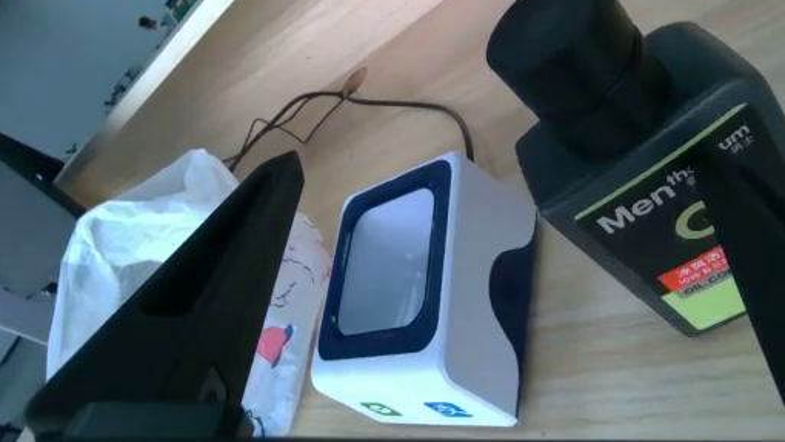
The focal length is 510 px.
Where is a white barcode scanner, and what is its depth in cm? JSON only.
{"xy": [420, 347], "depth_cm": 19.6}
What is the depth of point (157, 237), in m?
0.43
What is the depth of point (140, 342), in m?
0.07
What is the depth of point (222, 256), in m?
0.09
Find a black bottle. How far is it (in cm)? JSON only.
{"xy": [631, 94], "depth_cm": 10.9}
